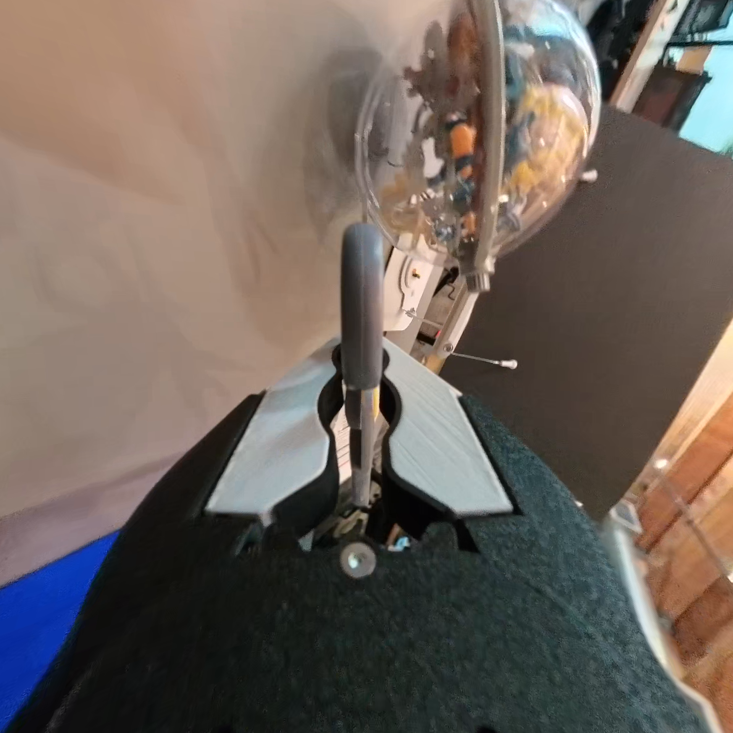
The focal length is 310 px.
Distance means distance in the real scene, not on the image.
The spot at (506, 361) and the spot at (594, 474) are 194 mm apart.
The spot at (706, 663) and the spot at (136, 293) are 4381 mm apart.
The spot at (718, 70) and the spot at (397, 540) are 6701 mm apart.
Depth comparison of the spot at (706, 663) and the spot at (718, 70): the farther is the spot at (718, 70).
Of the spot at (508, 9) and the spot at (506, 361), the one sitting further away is the spot at (506, 361).
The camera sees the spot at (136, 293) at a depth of 210 mm.
